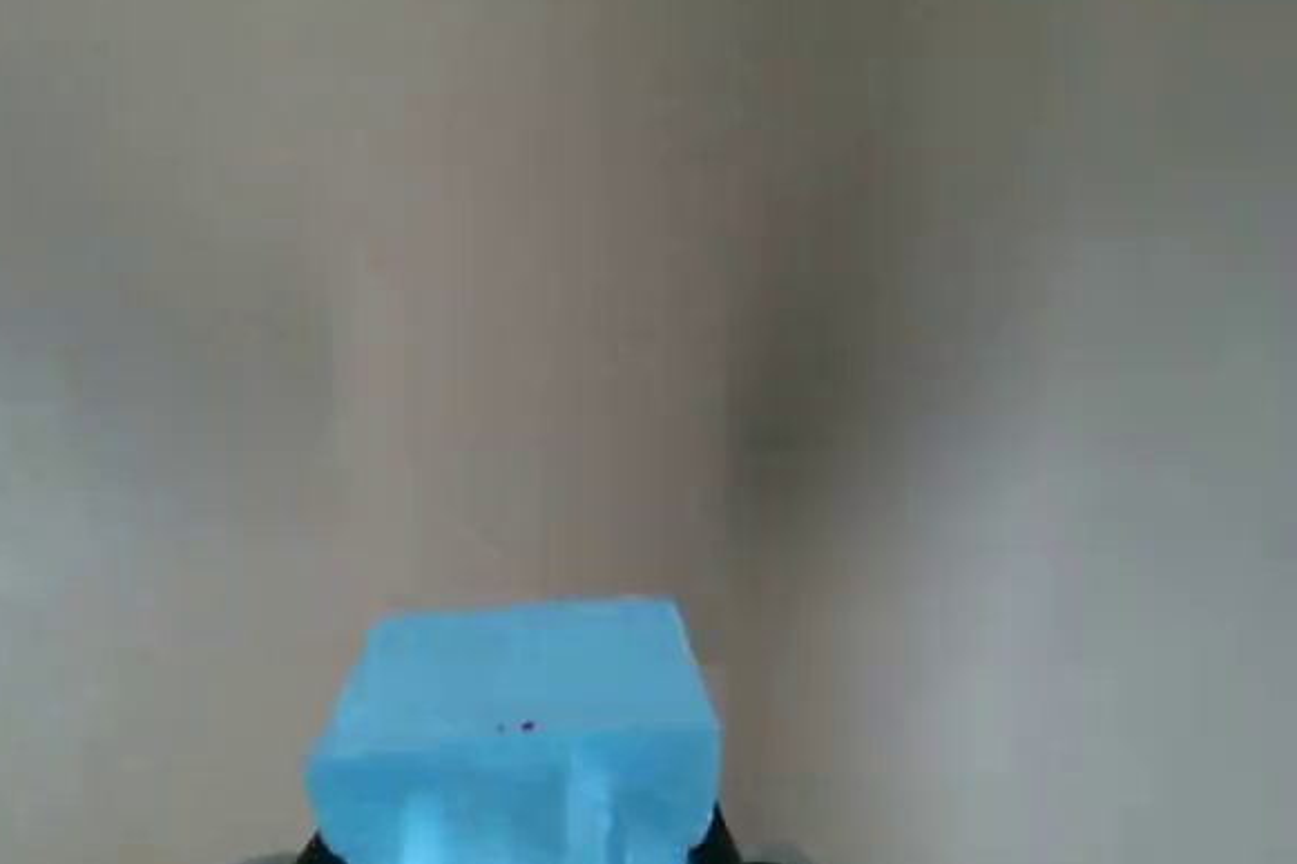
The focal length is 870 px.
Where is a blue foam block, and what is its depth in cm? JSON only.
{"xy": [516, 764], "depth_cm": 12.0}
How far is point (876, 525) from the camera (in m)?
0.28
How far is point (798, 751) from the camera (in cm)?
28.8
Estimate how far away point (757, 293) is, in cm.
26.4
